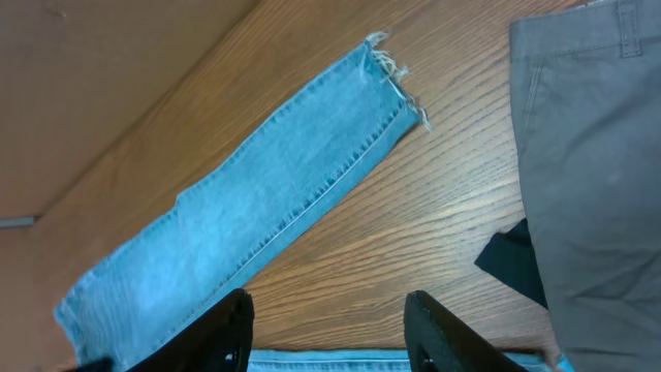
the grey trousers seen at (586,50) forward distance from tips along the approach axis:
23.2 cm
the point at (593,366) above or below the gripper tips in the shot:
below
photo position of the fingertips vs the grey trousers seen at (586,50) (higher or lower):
lower
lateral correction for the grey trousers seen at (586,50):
right
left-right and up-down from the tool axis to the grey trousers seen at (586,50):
21.7 cm right, 5.8 cm up
